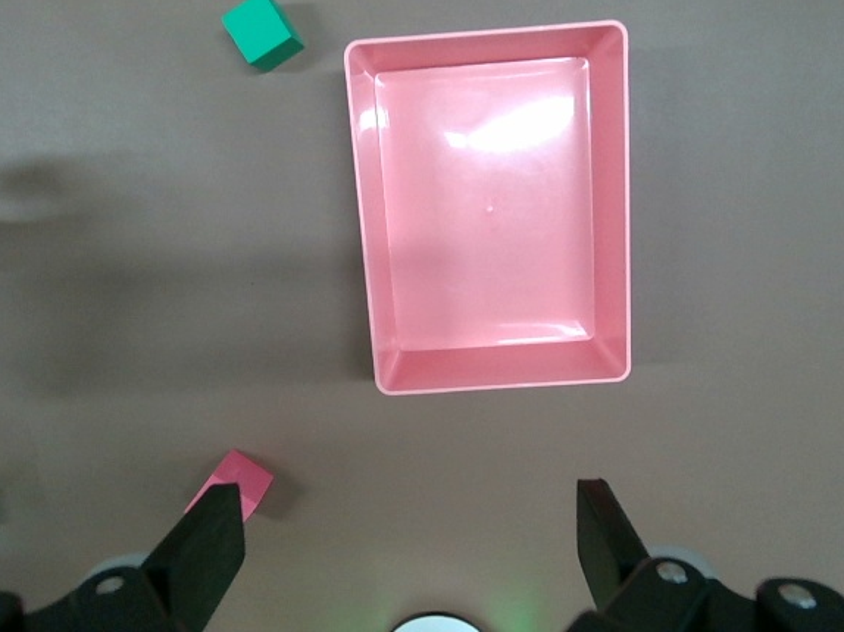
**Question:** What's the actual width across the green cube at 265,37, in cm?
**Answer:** 5.3 cm.

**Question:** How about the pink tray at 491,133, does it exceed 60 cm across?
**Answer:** No.

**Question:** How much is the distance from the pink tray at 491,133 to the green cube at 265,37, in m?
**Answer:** 0.232 m.

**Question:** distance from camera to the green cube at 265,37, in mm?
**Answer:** 520 mm.

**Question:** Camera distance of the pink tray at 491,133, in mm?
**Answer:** 579 mm.

